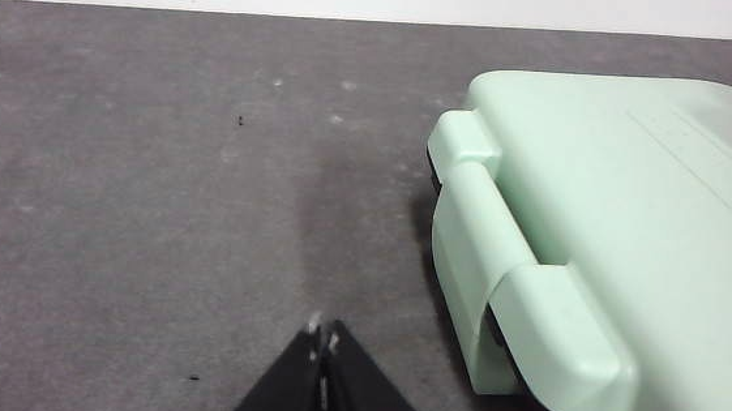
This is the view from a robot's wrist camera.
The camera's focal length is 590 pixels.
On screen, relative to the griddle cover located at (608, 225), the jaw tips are lower.
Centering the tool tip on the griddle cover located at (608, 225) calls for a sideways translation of 102 mm to the right.
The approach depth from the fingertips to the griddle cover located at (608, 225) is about 94 mm.
